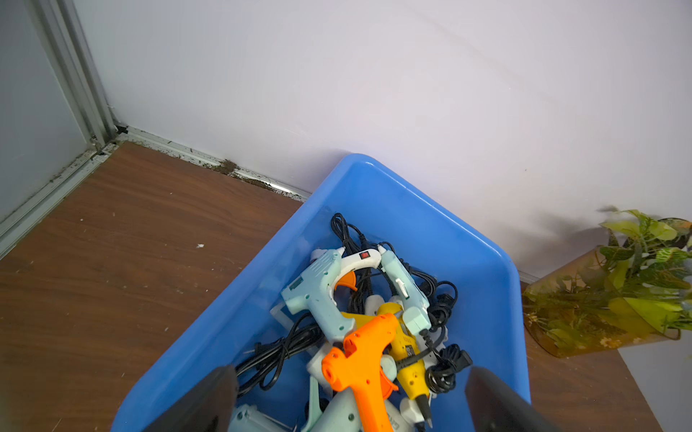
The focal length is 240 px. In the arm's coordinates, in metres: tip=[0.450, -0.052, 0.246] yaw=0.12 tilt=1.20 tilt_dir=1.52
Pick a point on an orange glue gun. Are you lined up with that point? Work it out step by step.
Orange glue gun: pixel (351, 368)
Where the gripper would land if lowered straight down: (269, 417)
Gap right in the picture ≈ 0.059 m
Gap up in the picture ≈ 0.033 m
Picture right, in the arm's axes = (cos(yaw), sin(yaw)) = (cos(0.12), sin(0.12)) = (0.993, 0.120)
Picture up, in the arm's axes = (-sin(yaw), cos(yaw)) = (-0.120, 0.993)
Move = gap right × picture right + gap up × picture up = 0.059 × (0.993, 0.120) + 0.033 × (-0.120, 0.993) = (0.055, 0.040) m
New position = tip + move = (0.450, -0.052) + (0.055, 0.040) = (0.505, -0.012) m
Length of the move = √(0.055² + 0.040²) = 0.068 m
Lined up (within 0.02 m)? 0.068 ≥ 0.02, so no
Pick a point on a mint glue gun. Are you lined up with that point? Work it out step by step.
Mint glue gun: pixel (308, 293)
Where the gripper would land if lowered straight down: (269, 417)
Gap right in the picture ≈ 0.022 m
Gap up in the picture ≈ 0.116 m
Picture right, in the arm's axes = (cos(yaw), sin(yaw)) = (cos(0.12), sin(0.12)) = (0.993, 0.120)
Picture up, in the arm's axes = (-sin(yaw), cos(yaw)) = (-0.120, 0.993)
Move = gap right × picture right + gap up × picture up = 0.022 × (0.993, 0.120) + 0.116 × (-0.120, 0.993) = (0.008, 0.118) m
New position = tip + move = (0.450, -0.052) + (0.008, 0.118) = (0.458, 0.066) m
Length of the move = √(0.008² + 0.118²) = 0.118 m
Lined up (within 0.02 m)? 0.118 ≥ 0.02, so no
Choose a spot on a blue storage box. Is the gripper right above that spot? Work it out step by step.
Blue storage box: pixel (393, 212)
Where the gripper would land if lowered straight down: (269, 417)
Gap right in the picture ≈ 0.146 m
Gap up in the picture ≈ 0.264 m
Picture right, in the arm's axes = (cos(yaw), sin(yaw)) = (cos(0.12), sin(0.12)) = (0.993, 0.120)
Picture up, in the arm's axes = (-sin(yaw), cos(yaw)) = (-0.120, 0.993)
Move = gap right × picture right + gap up × picture up = 0.146 × (0.993, 0.120) + 0.264 × (-0.120, 0.993) = (0.113, 0.280) m
New position = tip + move = (0.450, -0.052) + (0.113, 0.280) = (0.563, 0.228) m
Length of the move = √(0.113² + 0.280²) = 0.302 m
Lined up (within 0.02 m)? 0.302 ≥ 0.02, so no
